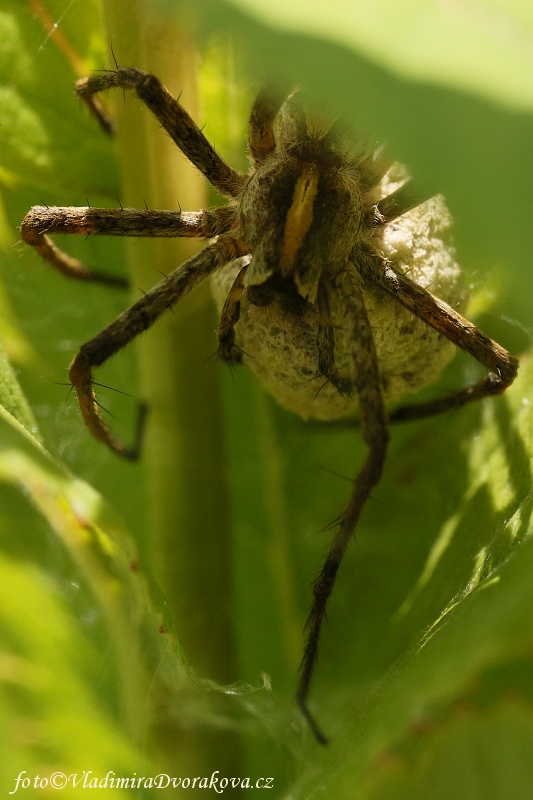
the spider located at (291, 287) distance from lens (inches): 1.8
